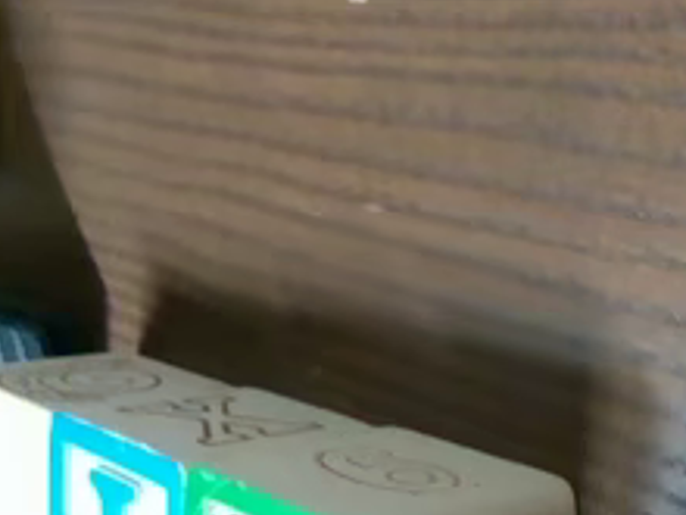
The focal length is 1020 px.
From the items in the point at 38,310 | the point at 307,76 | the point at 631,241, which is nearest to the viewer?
the point at 631,241

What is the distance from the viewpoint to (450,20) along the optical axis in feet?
0.397

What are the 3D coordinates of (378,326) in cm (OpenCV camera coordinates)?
(0.5, 0.9, 13.0)

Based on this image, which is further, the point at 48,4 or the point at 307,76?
the point at 48,4

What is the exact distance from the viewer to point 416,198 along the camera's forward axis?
125 mm

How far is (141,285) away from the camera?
0.172 metres

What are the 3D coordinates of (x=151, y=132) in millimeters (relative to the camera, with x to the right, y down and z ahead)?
(-29, -19, 169)

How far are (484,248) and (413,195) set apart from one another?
1.3cm

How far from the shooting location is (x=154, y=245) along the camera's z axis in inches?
6.64

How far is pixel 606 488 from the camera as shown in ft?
0.340

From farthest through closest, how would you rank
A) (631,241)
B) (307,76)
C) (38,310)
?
(38,310) → (307,76) → (631,241)

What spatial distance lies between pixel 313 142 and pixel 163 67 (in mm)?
38

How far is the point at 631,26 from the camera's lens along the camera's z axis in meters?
0.103

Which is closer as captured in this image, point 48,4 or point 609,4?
point 609,4

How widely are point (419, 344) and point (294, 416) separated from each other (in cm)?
1.8

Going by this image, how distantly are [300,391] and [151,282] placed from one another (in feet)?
0.129

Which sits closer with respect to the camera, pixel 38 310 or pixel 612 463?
pixel 612 463

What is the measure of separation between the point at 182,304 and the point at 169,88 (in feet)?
0.108

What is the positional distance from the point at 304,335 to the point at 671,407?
0.058m

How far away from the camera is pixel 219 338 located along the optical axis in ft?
0.512

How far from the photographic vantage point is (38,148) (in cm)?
19.7

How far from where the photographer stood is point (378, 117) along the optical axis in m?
0.130

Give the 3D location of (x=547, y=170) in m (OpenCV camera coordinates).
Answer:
(0.022, -0.010, 0.110)
